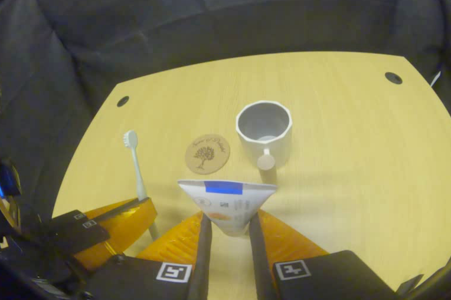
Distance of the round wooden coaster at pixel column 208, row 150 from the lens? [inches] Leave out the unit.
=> 15.2
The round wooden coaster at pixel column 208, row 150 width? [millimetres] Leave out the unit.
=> 96
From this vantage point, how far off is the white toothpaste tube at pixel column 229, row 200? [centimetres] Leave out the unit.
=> 11.3
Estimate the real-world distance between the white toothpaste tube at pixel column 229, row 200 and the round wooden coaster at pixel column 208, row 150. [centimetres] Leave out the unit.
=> 27.8
